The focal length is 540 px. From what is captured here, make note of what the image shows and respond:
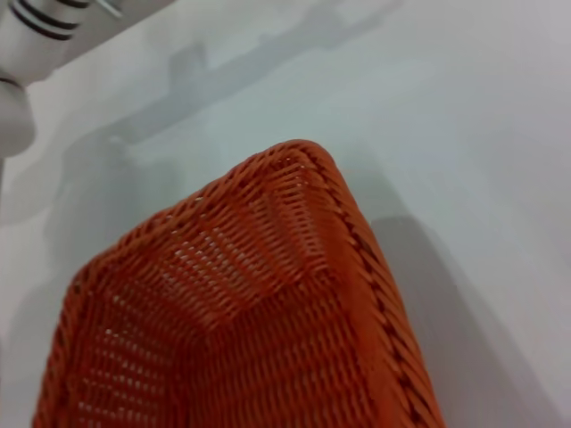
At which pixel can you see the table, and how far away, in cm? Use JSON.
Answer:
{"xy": [482, 134], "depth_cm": 40.7}

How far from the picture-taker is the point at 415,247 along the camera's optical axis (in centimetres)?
38.5

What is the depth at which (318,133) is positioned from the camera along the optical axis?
0.481 m

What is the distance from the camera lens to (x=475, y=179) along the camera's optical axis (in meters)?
0.390

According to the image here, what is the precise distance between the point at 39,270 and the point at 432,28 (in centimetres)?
45.6

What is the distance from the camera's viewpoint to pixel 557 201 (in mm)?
356

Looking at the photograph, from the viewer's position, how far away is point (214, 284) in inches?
16.23

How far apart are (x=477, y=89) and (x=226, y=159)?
0.758ft

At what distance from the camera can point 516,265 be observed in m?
0.347

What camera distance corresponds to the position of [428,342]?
34.7 centimetres

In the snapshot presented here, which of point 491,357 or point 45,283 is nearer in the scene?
point 491,357

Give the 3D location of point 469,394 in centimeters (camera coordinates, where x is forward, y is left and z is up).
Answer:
(32.2, -10.5, -10.6)

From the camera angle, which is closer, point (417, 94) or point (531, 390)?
point (531, 390)

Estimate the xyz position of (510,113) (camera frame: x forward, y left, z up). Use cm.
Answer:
(40.4, -16.3, 7.5)

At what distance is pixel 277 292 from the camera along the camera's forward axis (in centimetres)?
42.0

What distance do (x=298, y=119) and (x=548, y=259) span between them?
252 millimetres

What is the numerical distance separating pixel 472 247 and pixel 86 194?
41.5 centimetres

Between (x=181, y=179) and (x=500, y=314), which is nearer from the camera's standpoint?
(x=500, y=314)
